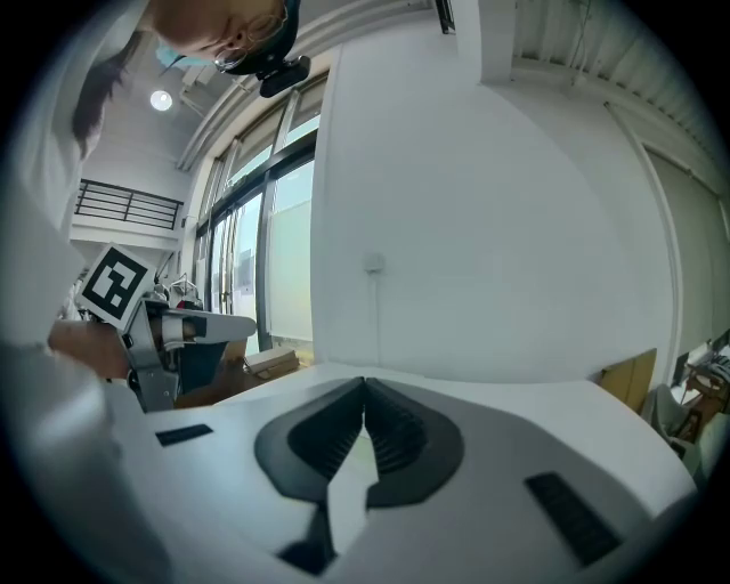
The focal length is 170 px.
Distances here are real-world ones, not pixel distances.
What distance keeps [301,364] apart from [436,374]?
0.71m

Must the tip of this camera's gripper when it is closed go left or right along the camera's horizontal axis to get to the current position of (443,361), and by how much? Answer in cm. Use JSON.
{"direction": "right", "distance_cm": 32.7}

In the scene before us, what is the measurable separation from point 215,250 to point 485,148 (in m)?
3.29

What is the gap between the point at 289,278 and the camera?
4.798 feet

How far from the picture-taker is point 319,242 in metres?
0.91

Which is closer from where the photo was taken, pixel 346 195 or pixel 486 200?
pixel 486 200

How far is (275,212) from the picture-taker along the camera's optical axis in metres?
1.60

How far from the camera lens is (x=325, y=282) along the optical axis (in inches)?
35.28

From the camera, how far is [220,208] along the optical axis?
200.6 centimetres

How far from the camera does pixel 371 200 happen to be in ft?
2.65

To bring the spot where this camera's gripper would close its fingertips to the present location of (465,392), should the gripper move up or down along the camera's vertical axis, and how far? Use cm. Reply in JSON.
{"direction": "down", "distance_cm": 28.6}

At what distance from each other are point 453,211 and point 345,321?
716 millimetres

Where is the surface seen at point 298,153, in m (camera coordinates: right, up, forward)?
(-0.707, 1.418, 1.416)

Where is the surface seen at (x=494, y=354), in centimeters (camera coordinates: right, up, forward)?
(51.5, -25.5, 58.0)

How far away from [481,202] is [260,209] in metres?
1.95

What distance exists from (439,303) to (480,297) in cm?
16.9

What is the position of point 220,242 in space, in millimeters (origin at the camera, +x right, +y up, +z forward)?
(-2129, 711, 2005)

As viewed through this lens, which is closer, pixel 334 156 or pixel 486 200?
pixel 486 200

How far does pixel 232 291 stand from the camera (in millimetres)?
1832

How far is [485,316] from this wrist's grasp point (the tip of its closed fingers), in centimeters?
69.2

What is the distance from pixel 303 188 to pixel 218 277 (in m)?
1.77

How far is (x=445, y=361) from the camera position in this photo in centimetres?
65.8

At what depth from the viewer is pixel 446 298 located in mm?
669

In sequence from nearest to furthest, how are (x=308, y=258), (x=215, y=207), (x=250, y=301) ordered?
(x=308, y=258)
(x=250, y=301)
(x=215, y=207)

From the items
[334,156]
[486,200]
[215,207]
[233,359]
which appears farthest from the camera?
[215,207]

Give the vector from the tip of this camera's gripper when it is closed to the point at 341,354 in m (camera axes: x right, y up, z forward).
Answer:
(-0.124, -0.272, 0.744)

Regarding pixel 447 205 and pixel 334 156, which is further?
pixel 334 156
